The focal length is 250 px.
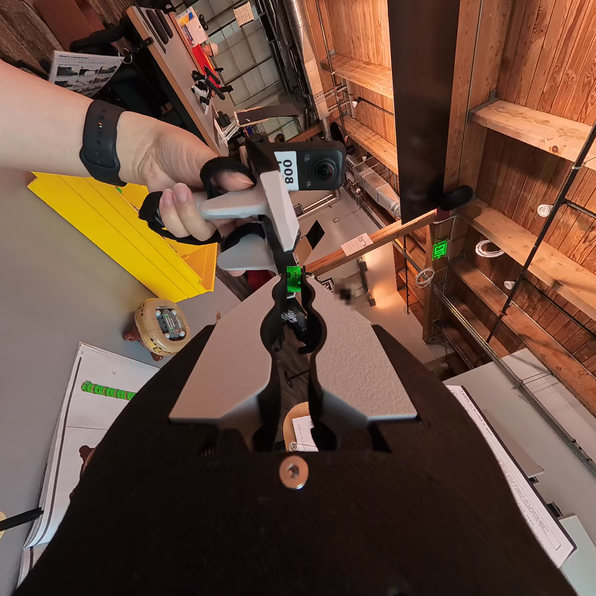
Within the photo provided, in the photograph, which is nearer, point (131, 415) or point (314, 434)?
point (131, 415)

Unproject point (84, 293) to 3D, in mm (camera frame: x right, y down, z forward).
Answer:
(-301, -7, 353)

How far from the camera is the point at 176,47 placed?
1658 mm

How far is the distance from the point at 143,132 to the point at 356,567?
27.8 centimetres

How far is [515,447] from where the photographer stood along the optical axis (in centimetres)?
322.2

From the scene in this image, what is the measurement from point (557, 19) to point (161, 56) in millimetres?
2872

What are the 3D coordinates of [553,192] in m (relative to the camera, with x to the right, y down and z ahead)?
(2.546, -1.052, 2.488)

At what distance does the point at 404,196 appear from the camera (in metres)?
3.253

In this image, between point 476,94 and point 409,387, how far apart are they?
3720mm

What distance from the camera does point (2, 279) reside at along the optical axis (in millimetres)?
269

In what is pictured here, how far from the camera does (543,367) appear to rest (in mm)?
3722

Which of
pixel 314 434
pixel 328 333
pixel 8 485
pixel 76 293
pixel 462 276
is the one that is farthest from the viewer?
pixel 462 276

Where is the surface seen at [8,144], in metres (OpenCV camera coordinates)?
(-0.217, -0.115, 0.188)

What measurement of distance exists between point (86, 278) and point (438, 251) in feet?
15.143

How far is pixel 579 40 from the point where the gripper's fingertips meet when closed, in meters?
3.242

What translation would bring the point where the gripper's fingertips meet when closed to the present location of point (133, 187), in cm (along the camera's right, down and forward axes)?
(-34.7, -21.9, 37.5)

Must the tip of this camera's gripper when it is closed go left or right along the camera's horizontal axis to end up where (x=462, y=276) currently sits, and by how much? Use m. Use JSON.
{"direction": "right", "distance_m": 2.840}

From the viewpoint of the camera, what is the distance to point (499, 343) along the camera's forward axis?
15.003ft

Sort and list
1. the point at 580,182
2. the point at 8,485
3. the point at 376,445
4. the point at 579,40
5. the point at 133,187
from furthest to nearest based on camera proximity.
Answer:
the point at 580,182
the point at 579,40
the point at 133,187
the point at 8,485
the point at 376,445

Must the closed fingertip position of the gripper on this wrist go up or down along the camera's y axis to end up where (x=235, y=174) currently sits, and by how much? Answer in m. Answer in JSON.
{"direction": "up", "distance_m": 0.072}

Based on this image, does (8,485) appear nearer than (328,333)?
No

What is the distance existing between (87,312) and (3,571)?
0.829 ft

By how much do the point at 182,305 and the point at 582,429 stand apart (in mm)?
5043

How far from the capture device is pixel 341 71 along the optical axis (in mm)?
4876

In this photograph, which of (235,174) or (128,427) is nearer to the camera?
(128,427)

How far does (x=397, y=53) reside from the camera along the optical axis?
7.132ft

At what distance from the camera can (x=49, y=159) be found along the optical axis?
200mm
